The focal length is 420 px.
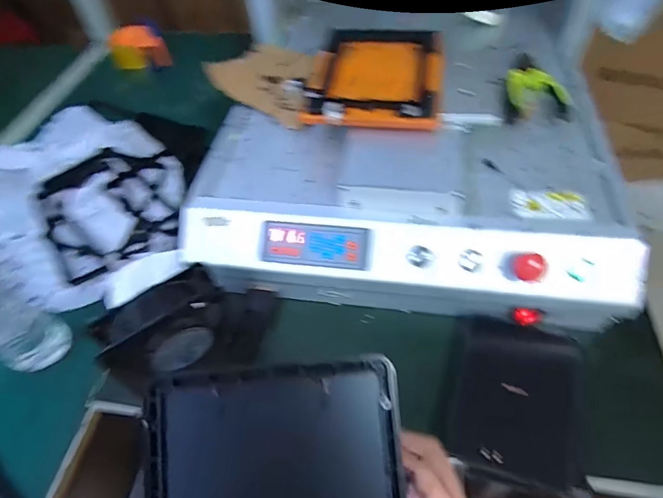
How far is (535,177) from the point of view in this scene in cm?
45.3

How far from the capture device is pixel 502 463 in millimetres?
365

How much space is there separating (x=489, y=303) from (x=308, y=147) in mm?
272

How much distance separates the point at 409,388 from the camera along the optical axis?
1.348ft

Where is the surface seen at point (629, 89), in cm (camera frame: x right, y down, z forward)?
(102.2, -54.6, 142.7)

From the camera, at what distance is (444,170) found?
42.7 centimetres

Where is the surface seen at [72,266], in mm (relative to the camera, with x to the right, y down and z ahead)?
(-343, 24, 551)

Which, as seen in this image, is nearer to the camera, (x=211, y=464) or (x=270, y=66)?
(x=211, y=464)

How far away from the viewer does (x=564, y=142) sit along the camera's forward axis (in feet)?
1.561

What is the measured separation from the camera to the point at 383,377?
202 mm

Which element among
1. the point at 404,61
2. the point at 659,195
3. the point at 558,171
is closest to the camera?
the point at 558,171

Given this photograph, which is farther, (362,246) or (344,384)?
(362,246)

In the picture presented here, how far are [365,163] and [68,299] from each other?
1.377 ft

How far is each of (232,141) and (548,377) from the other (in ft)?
1.431

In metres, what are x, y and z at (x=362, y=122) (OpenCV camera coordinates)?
(0.035, -0.140, 0.463)

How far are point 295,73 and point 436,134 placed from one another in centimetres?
27.8

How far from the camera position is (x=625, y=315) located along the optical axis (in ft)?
1.299

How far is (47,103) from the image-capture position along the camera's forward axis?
2.787ft

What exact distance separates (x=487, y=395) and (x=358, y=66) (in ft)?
1.322

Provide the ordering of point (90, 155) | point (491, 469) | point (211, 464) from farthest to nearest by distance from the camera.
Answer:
point (90, 155), point (491, 469), point (211, 464)

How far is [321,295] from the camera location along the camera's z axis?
0.487m

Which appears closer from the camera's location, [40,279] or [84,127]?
[40,279]

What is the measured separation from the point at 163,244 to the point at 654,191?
1747 millimetres
